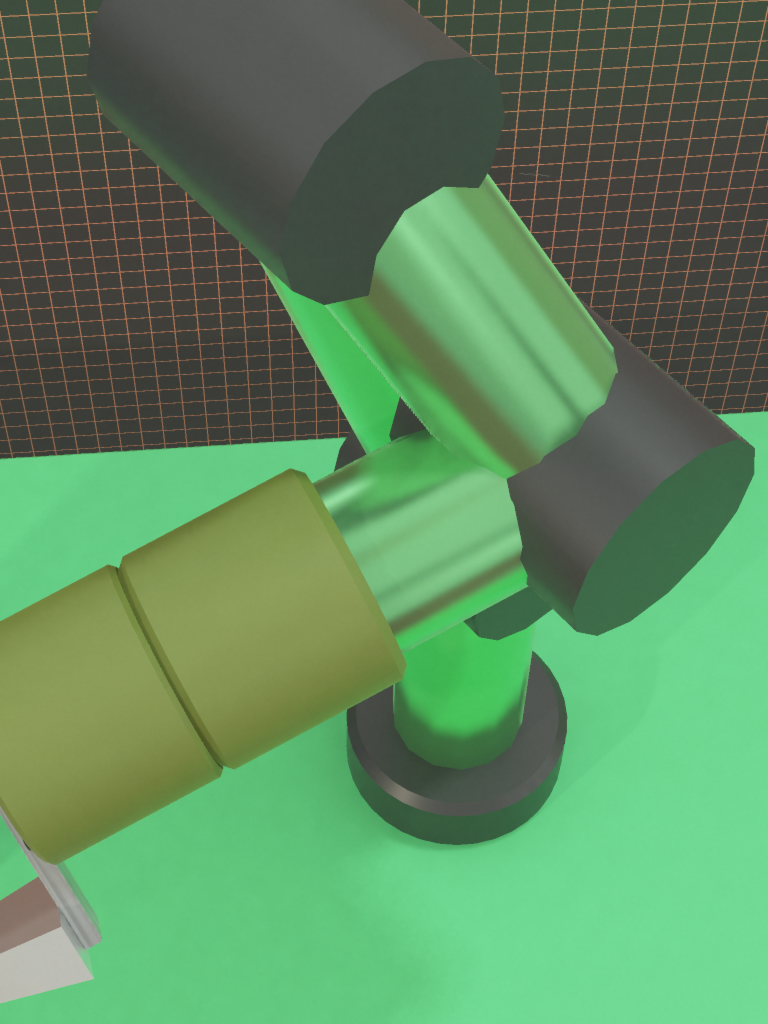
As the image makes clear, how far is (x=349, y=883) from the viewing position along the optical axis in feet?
2.860

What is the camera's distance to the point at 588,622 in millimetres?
585

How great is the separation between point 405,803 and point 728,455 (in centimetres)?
32.8

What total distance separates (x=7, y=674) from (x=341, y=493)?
0.339 feet

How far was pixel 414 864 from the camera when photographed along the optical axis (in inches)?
34.53

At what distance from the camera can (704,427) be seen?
56.7cm

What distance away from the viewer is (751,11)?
3.299 ft

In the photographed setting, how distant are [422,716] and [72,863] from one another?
16.4cm

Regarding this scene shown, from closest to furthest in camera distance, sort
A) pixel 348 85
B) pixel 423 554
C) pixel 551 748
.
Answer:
pixel 348 85 → pixel 423 554 → pixel 551 748

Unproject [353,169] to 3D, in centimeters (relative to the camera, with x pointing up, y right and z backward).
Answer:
(8.0, -0.7, -48.6)

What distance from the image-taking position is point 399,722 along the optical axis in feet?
2.837

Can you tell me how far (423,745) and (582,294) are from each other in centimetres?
39.2

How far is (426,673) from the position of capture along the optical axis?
81.0 cm

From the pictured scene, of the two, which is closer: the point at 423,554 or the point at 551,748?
the point at 423,554

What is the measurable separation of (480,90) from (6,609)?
1.662ft

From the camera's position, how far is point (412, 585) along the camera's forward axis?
0.571 m

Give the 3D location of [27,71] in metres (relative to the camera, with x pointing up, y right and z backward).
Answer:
(0.210, -0.170, -0.996)

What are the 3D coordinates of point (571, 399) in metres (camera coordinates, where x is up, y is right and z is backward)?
(0.030, 0.050, -0.559)

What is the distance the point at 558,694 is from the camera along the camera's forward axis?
0.886m

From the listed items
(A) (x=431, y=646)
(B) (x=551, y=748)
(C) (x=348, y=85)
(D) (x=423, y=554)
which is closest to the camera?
(C) (x=348, y=85)

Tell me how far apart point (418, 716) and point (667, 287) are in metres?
0.416

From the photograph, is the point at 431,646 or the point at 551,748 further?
the point at 551,748
